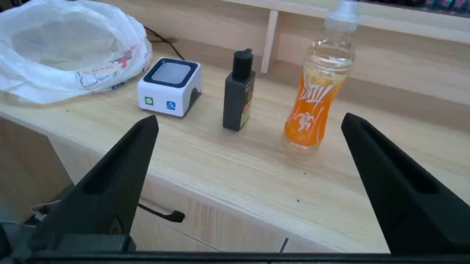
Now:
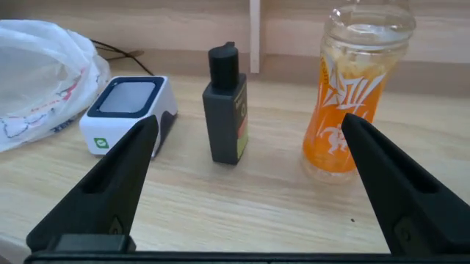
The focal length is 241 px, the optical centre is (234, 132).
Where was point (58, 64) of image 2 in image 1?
[111, 39]
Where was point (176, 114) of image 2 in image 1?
[200, 92]
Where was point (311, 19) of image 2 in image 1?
[313, 39]
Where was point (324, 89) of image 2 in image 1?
[301, 89]
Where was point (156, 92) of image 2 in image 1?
[192, 73]
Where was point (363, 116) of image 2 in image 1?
[322, 109]
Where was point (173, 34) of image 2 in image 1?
[204, 31]
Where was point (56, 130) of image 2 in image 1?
[112, 87]
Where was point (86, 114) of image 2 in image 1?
[142, 79]
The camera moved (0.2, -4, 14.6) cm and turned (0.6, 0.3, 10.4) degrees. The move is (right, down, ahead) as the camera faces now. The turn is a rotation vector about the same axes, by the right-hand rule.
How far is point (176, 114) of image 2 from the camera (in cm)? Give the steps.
Match in image 1: (200, 92)
Lens distortion: small
Corrected for the turn = (200, 92) rotated by (-0.6, -0.3, -10.4) degrees = (192, 101)
Parallax in x = 192 − 176 = 16 px
Pixels from centre = 192 − 234 = -42 px
Depth = (focal length × move right − pixels from centre × move ahead) ÷ parallax = (241 × 0.2 − (-42) × 14.6) ÷ 16 = (48.2 − (-613.2)) ÷ 16 = 661.4 ÷ 16 = 41.3 cm
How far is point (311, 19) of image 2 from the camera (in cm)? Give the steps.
Match in image 1: (313, 39)
Lens distortion: small
Corrected for the turn = (313, 39) rotated by (-0.6, -0.3, -10.4) degrees = (294, 29)
Parallax in x = 294 − 311 = -17 px
Pixels from centre = 294 − 234 = 60 px
Depth = (focal length × move right − pixels from centre × move ahead) ÷ parallax = (241 × 0.2 − 60 × 14.6) ÷ (-17) = (48.2 − 876) ÷ (-17) = -827.8 ÷ (-17) = 48.7 cm
